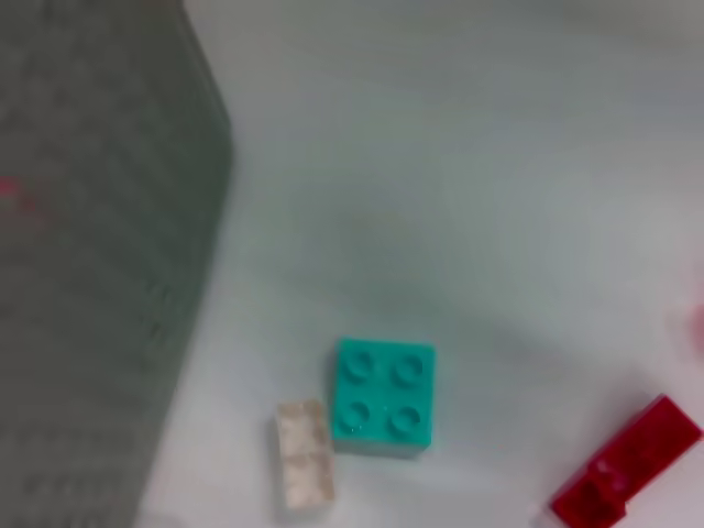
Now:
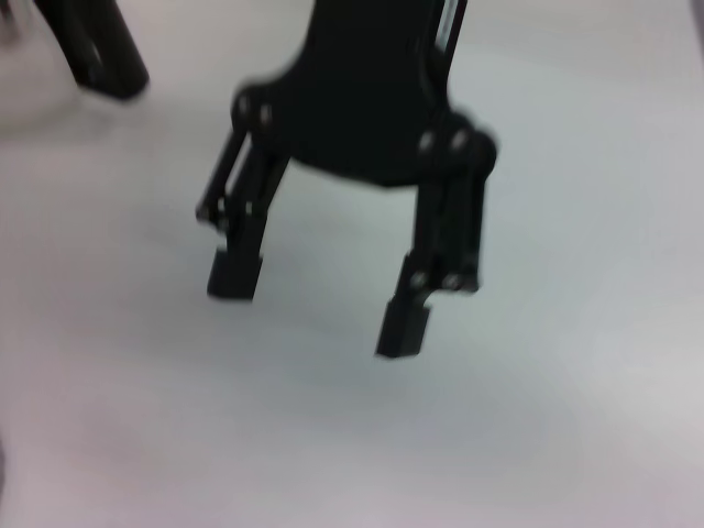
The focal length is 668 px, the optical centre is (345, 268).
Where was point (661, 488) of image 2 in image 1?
out of view
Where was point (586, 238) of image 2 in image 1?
out of view
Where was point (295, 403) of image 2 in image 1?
[579, 93]
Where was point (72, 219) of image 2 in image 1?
out of view
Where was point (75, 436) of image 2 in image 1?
[309, 114]
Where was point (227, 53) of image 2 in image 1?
out of view
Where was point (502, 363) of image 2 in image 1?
out of view
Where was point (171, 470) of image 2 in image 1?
[421, 160]
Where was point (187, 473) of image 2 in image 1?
[441, 166]
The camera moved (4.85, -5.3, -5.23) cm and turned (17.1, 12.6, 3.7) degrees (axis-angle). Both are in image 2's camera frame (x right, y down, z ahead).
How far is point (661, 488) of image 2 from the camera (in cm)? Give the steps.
Match in image 1: out of view, so can't triangulate
Estimated depth ≈ 30.5 cm
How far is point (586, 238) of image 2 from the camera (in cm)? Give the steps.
Match in image 1: out of view, so can't triangulate
Estimated depth ≈ 38.2 cm
